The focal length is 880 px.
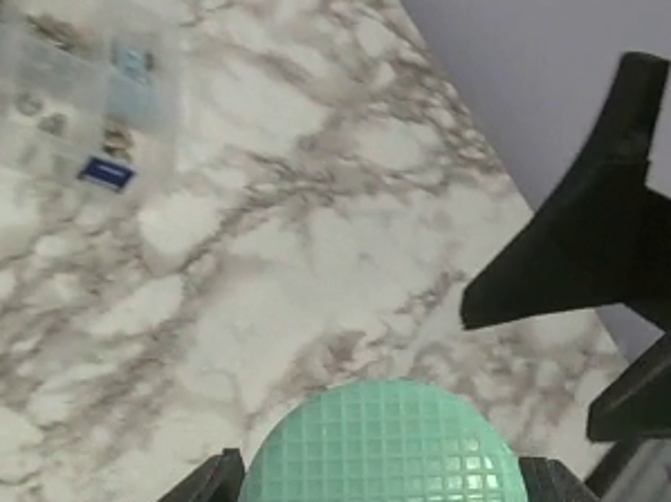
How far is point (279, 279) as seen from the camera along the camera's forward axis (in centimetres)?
62.4

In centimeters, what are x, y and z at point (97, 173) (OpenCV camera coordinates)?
(-13.6, -4.3, 53.3)

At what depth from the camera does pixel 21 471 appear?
1.489 ft

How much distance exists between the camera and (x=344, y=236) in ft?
2.25

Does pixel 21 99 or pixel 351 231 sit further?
pixel 351 231

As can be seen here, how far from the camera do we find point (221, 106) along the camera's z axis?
0.67 m

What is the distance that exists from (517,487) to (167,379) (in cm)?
43.9

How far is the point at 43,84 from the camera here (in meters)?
0.57

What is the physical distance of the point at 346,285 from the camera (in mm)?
661

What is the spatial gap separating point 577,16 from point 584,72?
0.165ft

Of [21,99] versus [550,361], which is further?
[550,361]

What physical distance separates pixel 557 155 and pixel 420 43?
173 mm

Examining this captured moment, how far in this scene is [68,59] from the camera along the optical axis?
576mm

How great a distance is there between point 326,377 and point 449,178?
0.907ft

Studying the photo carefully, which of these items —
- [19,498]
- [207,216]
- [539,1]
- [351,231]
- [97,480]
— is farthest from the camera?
[539,1]

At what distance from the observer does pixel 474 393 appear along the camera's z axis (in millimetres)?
688

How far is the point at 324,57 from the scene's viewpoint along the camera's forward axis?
0.78 meters

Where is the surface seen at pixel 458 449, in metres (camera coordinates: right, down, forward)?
(0.016, 0.026, 0.112)

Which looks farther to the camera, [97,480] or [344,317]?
[344,317]

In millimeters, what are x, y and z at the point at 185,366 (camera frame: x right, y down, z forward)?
(-91, 71, 544)

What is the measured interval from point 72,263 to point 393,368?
0.24m

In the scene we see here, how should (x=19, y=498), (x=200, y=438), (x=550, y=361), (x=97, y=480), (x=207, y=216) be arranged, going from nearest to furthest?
(x=19, y=498), (x=97, y=480), (x=200, y=438), (x=207, y=216), (x=550, y=361)

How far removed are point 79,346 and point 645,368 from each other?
34.7 centimetres
